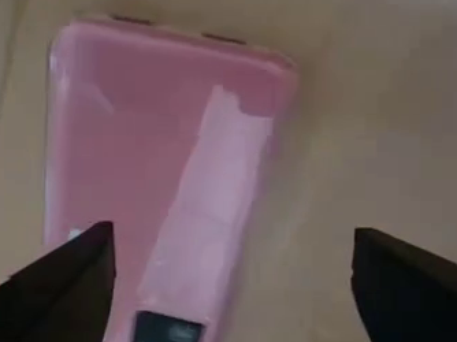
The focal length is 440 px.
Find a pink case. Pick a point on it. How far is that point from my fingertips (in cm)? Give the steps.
Where the fingertips would meet: at (223, 245), depth ≈ 11.0 cm
Pink case: at (168, 100), depth ≈ 13.5 cm
Ahead = object depth − fingertip depth = 13.5 − 11.0 = 2.5 cm
Right of the fingertips ≈ -1.4 cm
Down from the fingertips ≈ -3.9 cm
Straight-line distance = √(ahead² + right² + down²) = √(2.5² + (-1.4)² + (-3.9)²) = 4.8 cm
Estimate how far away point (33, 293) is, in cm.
6.9
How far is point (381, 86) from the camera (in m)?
0.13
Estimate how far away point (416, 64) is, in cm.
12.9
